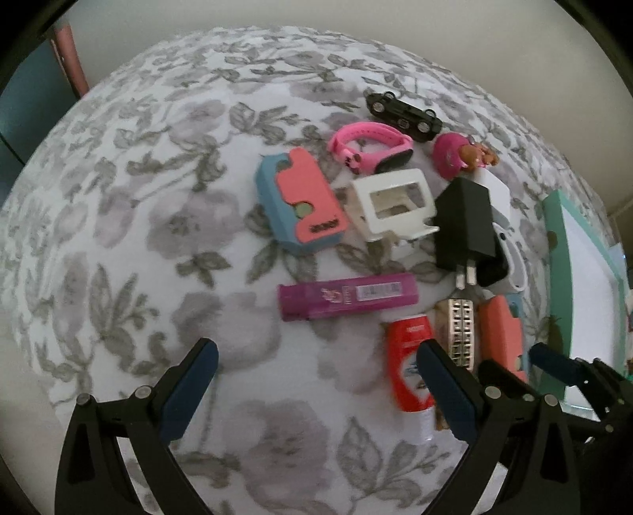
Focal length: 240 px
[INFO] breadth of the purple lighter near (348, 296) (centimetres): 1.9
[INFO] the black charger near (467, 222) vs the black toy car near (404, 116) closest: black charger
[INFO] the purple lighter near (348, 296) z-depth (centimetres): 13.1
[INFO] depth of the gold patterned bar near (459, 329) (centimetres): 12.5
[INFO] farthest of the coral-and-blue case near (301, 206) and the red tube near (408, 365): coral-and-blue case
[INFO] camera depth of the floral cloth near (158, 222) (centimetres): 14.8
